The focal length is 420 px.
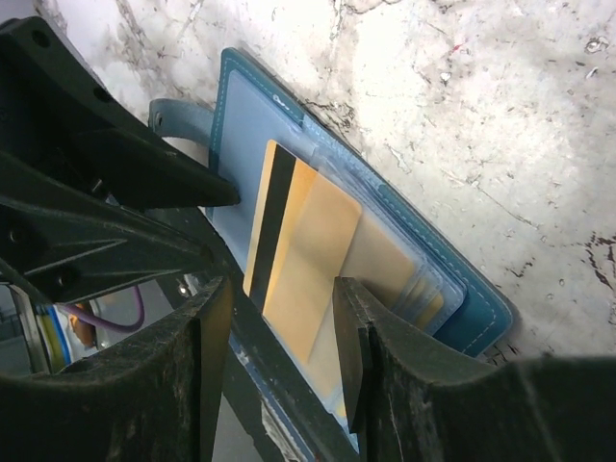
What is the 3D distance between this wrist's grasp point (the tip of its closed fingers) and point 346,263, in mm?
24

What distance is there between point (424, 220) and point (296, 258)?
0.061m

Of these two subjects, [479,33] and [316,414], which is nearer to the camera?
[479,33]

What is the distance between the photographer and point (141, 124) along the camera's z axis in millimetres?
200

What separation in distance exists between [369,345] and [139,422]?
0.049m

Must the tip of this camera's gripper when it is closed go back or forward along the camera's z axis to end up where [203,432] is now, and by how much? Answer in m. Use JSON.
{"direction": "back", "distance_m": 0.044}

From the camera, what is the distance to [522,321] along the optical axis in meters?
0.114

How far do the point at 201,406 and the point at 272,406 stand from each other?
0.528 feet

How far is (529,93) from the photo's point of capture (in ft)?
0.325

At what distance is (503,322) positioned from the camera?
0.374 ft

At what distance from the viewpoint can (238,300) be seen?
0.259m

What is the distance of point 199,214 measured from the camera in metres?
0.270

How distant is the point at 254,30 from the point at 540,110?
126mm

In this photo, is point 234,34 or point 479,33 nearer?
point 479,33

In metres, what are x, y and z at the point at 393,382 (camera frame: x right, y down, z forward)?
(0.014, 0.025, 0.070)

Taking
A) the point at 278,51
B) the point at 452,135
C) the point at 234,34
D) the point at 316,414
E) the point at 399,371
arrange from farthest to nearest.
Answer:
the point at 316,414, the point at 234,34, the point at 278,51, the point at 452,135, the point at 399,371

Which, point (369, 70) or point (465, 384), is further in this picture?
point (369, 70)

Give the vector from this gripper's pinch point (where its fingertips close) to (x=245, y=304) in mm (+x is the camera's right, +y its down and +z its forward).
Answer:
(-29, 25, 102)

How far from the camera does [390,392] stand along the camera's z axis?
0.071 m

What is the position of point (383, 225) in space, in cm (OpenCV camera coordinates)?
(2.4, -0.2, 13.6)

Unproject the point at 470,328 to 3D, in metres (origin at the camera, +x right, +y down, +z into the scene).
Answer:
(0.047, 0.028, 0.121)

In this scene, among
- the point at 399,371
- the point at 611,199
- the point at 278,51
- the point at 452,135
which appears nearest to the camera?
the point at 399,371

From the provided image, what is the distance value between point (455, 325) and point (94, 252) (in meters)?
0.146

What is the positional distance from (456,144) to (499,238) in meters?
0.028

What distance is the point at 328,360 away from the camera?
0.174 metres

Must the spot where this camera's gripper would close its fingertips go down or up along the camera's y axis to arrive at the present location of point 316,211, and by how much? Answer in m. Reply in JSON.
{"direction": "up", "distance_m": 0.027}

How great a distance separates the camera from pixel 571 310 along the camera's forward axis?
0.103 m
